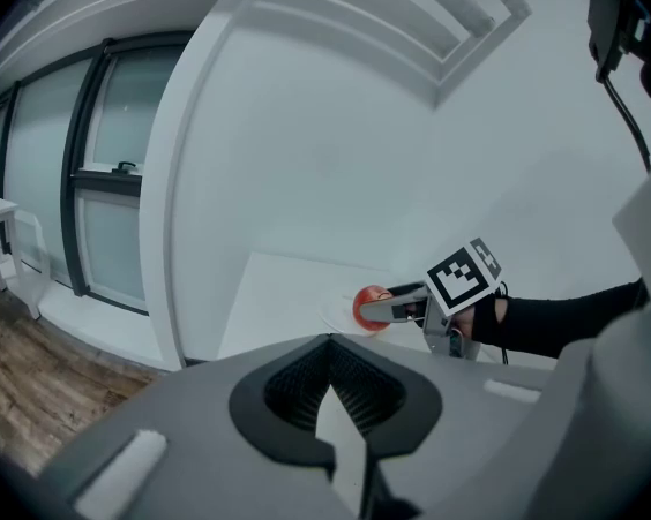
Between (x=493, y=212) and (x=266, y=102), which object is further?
(x=266, y=102)

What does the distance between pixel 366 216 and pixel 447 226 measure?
0.310 meters

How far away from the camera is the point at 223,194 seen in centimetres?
52.9

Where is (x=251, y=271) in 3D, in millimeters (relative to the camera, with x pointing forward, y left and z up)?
(468, 208, -33)

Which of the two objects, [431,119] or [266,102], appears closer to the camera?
[266,102]

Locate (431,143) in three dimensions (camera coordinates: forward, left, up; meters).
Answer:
(0.605, -0.466, 0.518)

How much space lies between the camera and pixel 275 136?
500 millimetres

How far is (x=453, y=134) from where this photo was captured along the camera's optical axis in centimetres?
49.9

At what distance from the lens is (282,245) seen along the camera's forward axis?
644mm

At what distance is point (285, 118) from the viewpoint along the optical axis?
0.482 metres

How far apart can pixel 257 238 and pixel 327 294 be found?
343 mm

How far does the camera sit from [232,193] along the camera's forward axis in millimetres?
536

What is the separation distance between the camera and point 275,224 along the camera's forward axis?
0.610 m

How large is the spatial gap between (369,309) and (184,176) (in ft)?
2.280

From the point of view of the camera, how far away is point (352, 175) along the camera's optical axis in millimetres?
609

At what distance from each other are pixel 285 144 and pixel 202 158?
28.8 centimetres
